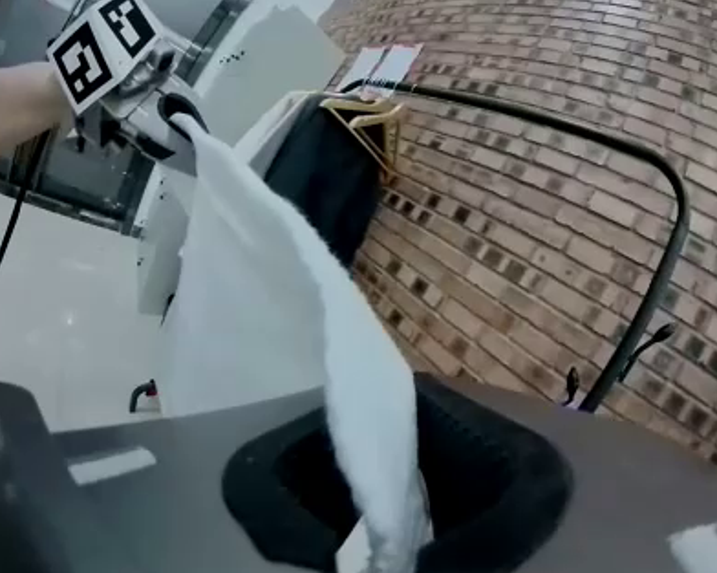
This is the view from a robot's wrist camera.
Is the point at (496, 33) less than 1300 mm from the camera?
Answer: yes
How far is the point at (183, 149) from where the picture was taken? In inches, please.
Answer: Maybe 9.0 in.
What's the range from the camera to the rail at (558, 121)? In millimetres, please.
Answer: Maybe 375 mm.
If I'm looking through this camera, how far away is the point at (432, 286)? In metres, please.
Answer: About 0.760 m from the camera.
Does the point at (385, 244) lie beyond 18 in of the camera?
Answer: yes
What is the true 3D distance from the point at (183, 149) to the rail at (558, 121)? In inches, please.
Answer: ~23.3 in
